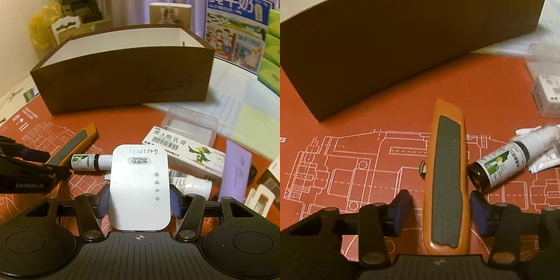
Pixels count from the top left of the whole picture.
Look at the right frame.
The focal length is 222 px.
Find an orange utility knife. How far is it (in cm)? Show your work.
Pixel: (446, 178)
Edges: (425, 176), (466, 178)
Size in pixels = √((466 − 425)² + (178 − 176)²) = 41 px
Real size ≈ 3.1 cm
Depth = focal length × real size ÷ size in pixels = 222 × 3.1 ÷ 41 = 16.8 cm
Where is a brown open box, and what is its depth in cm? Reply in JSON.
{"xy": [401, 41], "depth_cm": 19.4}
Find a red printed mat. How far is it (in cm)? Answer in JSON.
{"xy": [356, 119], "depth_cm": 21.2}
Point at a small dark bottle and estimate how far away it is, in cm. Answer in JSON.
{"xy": [501, 165], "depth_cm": 15.8}
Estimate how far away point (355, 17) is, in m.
0.148
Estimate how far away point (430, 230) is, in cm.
13.8
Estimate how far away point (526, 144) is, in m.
0.167
